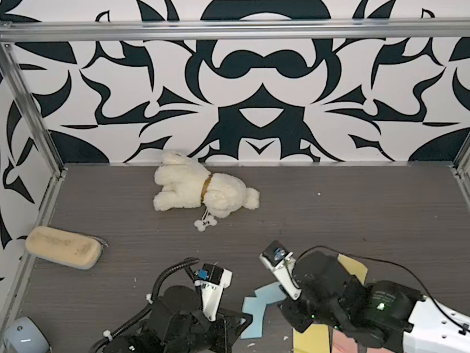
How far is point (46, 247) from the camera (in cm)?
100.3
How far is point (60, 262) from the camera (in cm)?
101.1
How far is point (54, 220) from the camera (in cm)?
111.1
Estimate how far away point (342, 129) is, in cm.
118.4
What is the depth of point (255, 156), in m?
1.246
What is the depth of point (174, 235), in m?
1.081
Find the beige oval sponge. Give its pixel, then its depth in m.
(56, 245), 0.997 m
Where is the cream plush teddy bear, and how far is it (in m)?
(180, 179), 1.054 m
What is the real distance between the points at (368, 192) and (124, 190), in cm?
69.7
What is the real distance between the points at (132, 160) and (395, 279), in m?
0.783
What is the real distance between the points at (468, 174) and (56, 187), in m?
1.201
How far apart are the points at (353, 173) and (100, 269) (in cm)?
73.3
